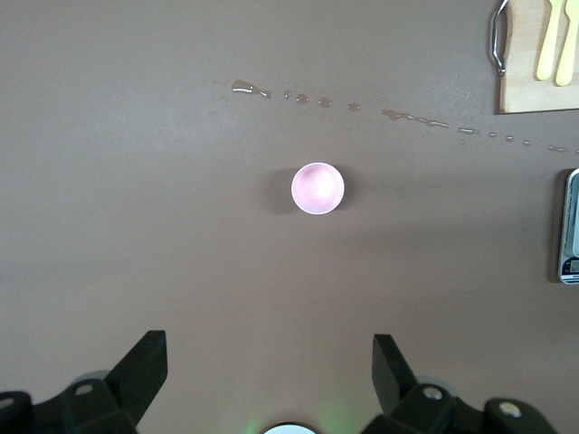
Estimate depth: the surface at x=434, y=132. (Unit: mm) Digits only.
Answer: 577
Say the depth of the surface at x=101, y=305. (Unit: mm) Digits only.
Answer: 641
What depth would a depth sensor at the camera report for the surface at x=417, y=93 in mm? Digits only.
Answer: 564
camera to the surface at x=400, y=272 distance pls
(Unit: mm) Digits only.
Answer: 627
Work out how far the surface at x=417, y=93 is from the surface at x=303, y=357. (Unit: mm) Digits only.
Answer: 508
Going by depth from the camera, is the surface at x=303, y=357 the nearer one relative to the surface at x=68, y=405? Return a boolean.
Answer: False
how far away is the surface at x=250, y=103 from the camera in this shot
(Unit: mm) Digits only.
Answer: 569
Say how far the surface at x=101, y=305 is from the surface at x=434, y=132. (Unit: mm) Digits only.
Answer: 662
